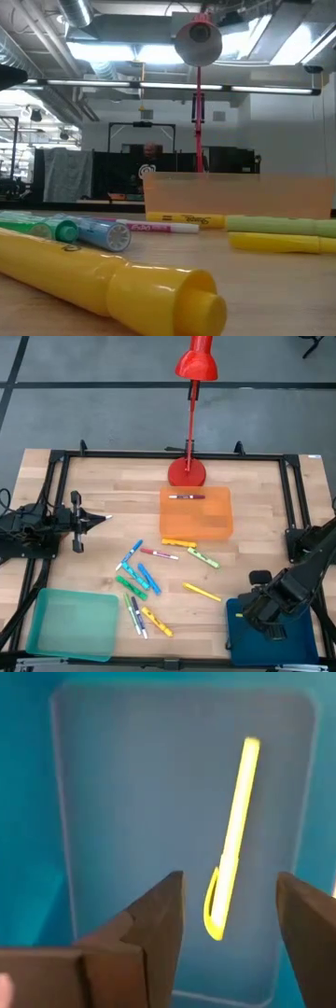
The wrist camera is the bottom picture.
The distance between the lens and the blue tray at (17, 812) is 192 mm.
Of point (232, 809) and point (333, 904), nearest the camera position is point (333, 904).
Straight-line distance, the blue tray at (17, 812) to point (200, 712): 126 mm.
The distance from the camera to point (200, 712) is 186 mm.
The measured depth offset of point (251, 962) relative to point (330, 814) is 52 mm.
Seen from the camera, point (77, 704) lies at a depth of 208 mm.
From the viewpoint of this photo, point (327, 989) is 67 mm away.
